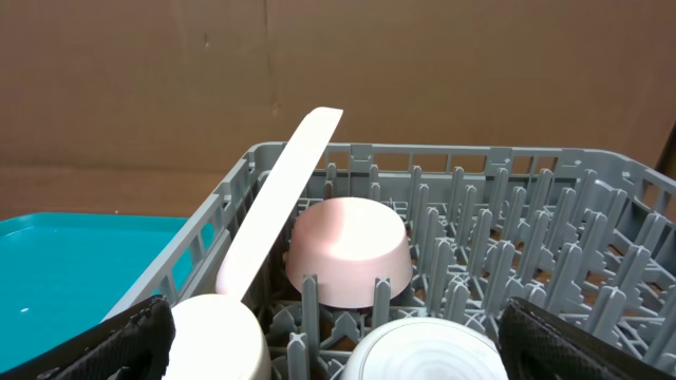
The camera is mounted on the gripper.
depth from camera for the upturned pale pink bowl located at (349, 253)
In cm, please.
26.6cm
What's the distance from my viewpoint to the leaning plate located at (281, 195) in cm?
22.8cm
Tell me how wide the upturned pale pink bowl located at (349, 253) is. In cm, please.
10.5cm
